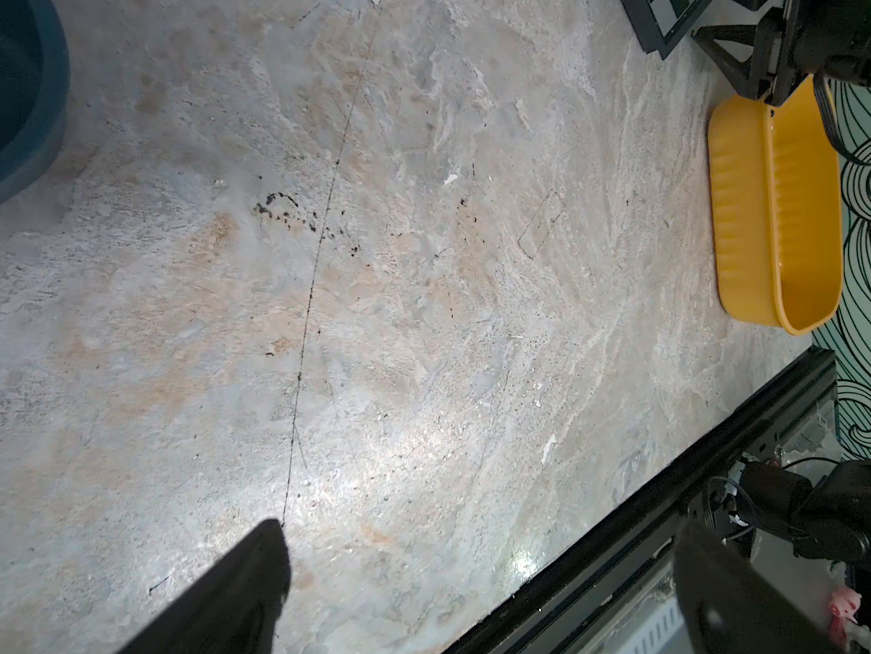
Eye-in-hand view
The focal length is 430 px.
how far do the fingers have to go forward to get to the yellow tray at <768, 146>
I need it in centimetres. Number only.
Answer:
34.7
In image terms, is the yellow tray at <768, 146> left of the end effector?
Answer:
no
